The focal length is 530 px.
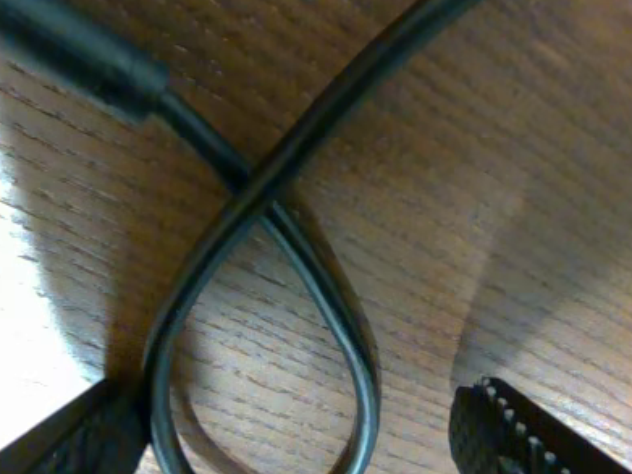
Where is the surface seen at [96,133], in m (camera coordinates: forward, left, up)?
(0.069, 0.029, 0.014)

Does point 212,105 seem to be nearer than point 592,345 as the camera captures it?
Yes

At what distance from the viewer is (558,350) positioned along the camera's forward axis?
10.0 centimetres

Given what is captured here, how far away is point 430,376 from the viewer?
10.1 cm

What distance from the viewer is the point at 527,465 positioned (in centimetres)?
7.7

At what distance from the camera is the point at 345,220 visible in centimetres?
8.0

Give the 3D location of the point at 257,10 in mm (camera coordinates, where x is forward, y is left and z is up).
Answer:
(63, 7, 28)

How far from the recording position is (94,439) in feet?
0.264

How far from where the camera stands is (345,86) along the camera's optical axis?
0.068 metres

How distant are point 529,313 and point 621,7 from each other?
0.051 meters

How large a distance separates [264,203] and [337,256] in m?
0.017

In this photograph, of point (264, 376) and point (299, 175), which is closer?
point (299, 175)

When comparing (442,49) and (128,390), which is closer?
(442,49)

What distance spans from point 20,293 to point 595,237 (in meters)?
0.093

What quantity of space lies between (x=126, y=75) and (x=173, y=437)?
67 mm

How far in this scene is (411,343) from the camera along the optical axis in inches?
3.75

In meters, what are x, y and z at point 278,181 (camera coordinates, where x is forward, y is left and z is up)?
(0.072, 0.005, 0.008)

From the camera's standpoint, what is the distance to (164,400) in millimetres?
91

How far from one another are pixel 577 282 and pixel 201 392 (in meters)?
0.070

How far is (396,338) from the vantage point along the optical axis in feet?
0.310

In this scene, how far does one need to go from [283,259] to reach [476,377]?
4.7 cm
